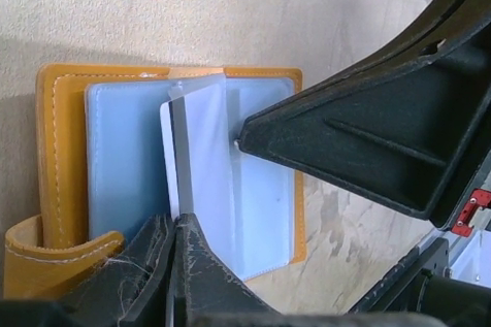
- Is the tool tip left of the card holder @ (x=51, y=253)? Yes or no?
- no
